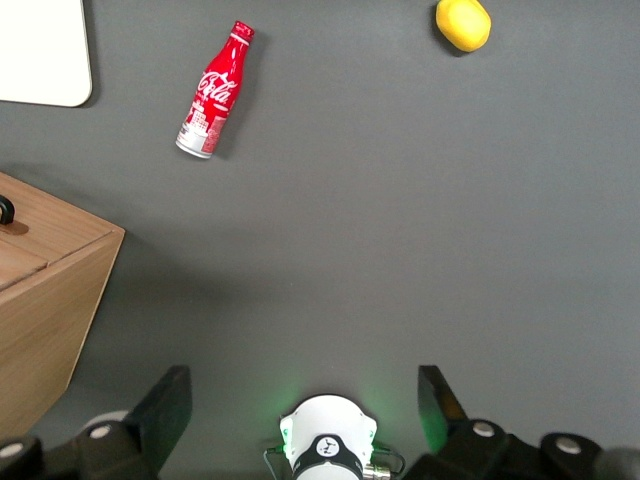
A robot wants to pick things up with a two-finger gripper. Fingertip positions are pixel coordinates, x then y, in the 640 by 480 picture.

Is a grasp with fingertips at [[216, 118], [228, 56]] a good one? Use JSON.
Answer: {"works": false, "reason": "too_narrow"}

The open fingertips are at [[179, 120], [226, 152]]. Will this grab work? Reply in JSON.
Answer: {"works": false, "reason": "off_balance"}

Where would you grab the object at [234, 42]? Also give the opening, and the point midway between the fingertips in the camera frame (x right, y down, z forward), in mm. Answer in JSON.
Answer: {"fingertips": [[197, 79], [243, 103]], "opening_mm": 71, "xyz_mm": [-146, -210, 540]}

